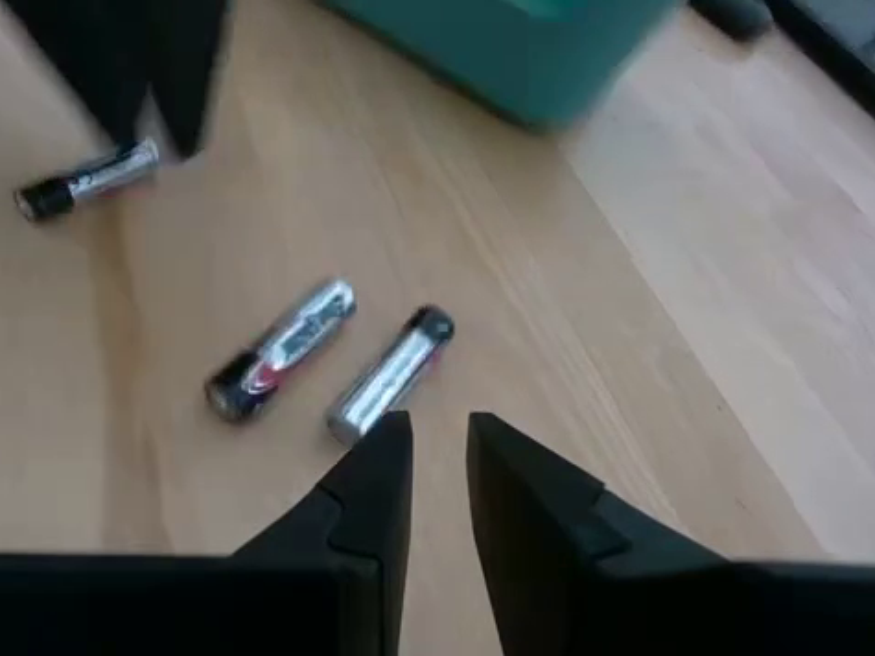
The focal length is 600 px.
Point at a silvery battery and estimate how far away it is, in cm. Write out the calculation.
Location: (46, 198)
Endpoints: (20, 209), (157, 155)
Size in pixels = √((157 - 20)² + (209 - 155)²) = 147 px
Physical size ≈ 4.4 cm
Distance = focal length × physical size / size in pixels = 600 × 4.4 / 147 = 18.0 cm
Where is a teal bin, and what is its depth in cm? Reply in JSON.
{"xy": [535, 48], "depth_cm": 23.7}
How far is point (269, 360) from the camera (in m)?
0.160
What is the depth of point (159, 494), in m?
0.139
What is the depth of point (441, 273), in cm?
20.6
